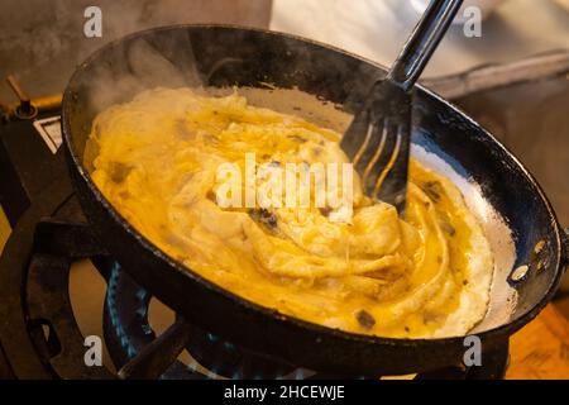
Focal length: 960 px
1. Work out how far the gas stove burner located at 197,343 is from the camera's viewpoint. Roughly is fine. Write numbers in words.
Twenty-two inches.
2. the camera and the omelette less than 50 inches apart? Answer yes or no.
Yes.
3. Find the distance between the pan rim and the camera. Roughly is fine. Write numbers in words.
Seventeen inches.
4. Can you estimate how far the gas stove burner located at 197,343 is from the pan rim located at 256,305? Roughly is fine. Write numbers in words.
Five inches.
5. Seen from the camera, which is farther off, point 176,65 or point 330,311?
Point 176,65.
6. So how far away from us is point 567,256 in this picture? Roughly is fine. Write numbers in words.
Twenty inches.
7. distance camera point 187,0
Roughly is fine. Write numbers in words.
Thirty inches.
